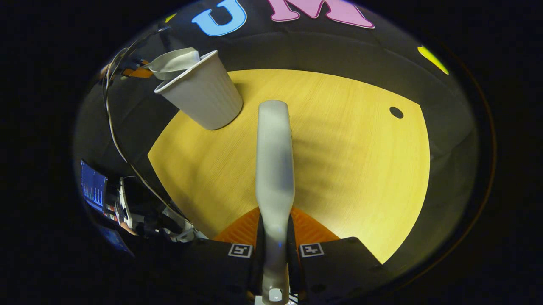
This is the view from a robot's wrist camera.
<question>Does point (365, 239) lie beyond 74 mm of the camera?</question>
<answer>yes</answer>
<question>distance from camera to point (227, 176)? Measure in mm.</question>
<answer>302 mm</answer>
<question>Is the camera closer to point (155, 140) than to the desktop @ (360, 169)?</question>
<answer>no</answer>
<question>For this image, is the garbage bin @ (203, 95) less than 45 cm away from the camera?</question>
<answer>yes</answer>
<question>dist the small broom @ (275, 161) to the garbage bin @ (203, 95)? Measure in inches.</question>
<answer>9.8 in</answer>
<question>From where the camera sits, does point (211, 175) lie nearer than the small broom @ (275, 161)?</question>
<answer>no</answer>
